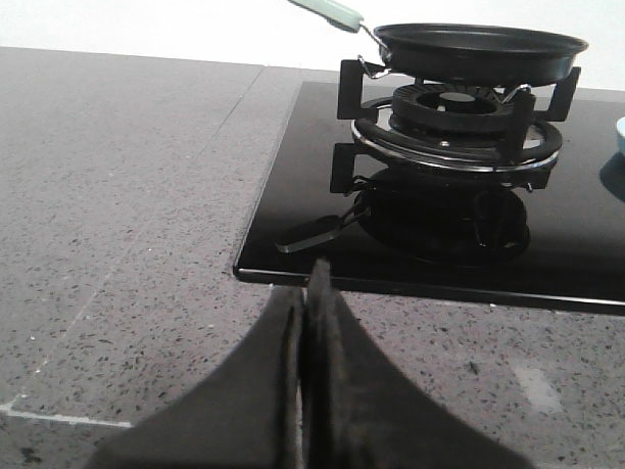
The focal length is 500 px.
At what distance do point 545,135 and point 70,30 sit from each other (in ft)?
2.068

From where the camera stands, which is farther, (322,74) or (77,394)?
(322,74)

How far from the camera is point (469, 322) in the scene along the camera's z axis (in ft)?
0.756

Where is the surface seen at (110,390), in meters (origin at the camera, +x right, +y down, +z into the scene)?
(-0.073, 0.057, 0.186)

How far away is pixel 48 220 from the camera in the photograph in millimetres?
291

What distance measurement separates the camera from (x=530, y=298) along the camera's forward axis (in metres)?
0.246

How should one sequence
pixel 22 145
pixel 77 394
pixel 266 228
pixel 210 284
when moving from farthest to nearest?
1. pixel 22 145
2. pixel 266 228
3. pixel 210 284
4. pixel 77 394

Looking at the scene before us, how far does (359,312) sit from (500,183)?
0.605ft

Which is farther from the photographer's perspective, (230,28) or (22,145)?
(230,28)

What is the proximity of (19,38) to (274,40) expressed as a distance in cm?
36.3

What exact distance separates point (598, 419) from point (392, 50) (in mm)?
282

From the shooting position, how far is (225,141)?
16.56 inches

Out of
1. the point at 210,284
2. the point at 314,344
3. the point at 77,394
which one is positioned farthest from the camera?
the point at 210,284

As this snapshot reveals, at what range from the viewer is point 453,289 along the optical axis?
0.248m

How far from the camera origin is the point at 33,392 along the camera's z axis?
18.4 cm

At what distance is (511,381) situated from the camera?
20.1cm

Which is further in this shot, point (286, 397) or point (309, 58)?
point (309, 58)

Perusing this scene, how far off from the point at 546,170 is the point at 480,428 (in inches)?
10.37

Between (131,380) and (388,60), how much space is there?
30.2cm

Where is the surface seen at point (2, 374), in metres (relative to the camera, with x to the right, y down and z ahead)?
(-0.115, 0.052, 0.190)

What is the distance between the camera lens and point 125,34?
2.262 feet

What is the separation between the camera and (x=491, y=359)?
211 millimetres

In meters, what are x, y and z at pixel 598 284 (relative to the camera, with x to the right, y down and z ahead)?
(0.145, 0.025, 0.258)
